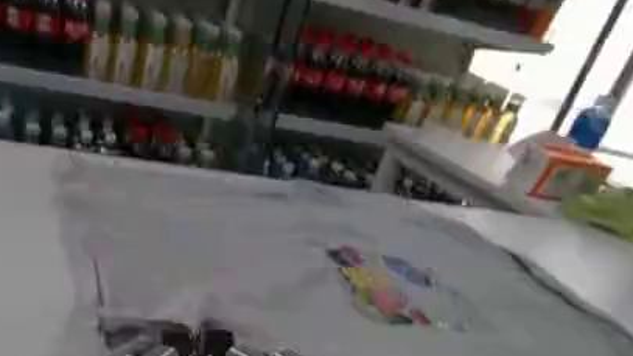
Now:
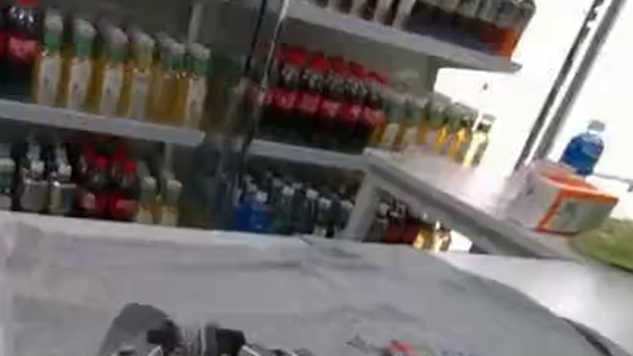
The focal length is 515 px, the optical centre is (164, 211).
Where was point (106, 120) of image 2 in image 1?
[148, 94]
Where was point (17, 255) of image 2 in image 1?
[69, 174]
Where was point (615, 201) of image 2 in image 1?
[609, 170]
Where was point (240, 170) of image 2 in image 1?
[268, 142]
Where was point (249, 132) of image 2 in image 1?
[277, 108]
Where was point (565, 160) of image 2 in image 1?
[571, 135]
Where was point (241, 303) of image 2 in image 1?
[230, 215]
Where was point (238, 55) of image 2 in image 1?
[267, 36]
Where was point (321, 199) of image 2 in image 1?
[346, 172]
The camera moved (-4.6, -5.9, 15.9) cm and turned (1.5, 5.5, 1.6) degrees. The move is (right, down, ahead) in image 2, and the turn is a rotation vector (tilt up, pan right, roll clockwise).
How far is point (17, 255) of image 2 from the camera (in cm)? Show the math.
In image 1: (69, 174)
Lens distortion: small
Corrected for the turn = (69, 174) rotated by (-1.5, -5.5, -1.6) degrees = (16, 190)
Disparity in y = 190 − 255 = -65 px
Pixels from centre = 190 − 211 = -21 px
Depth = (focal length × move down − pixels from centre × move ahead) / disparity = (515 × (-5.9) − (-21) × 15.9) / (-65) = (-3038.5 − (-333.9)) / (-65) = -2704.6 / (-65) = 41.6 cm
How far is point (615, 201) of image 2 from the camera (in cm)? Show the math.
In image 1: (609, 170)
Lens distortion: small
Corrected for the turn = (609, 170) rotated by (-1.5, -5.5, -1.6) degrees = (527, 175)
Disparity in x = 527 − 615 = -88 px
Pixels from centre = 527 − 164 = 363 px
Depth = (focal length × move right − pixels from centre × move ahead) / disparity = (515 × (-4.6) − 363 × 15.9) / (-88) = (-2369 − 5771.7) / (-88) = -8140.7 / (-88) = 92.5 cm
